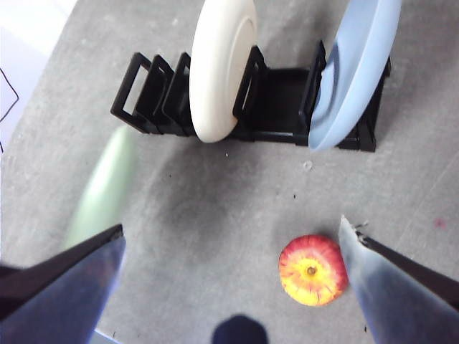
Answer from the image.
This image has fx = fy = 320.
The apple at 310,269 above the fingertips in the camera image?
no
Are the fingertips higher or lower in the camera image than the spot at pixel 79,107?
lower
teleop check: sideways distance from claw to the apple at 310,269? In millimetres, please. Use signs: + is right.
+74
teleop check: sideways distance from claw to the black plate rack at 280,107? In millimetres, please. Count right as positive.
+64
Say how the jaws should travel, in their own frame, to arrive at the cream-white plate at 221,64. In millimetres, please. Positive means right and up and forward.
[-14, +53, +245]
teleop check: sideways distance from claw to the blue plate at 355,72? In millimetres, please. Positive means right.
+95
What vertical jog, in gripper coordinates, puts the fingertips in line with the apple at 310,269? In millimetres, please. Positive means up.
-134
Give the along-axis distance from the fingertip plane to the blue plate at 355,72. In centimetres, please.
15.0
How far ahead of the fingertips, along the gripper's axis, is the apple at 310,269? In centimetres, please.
14.7
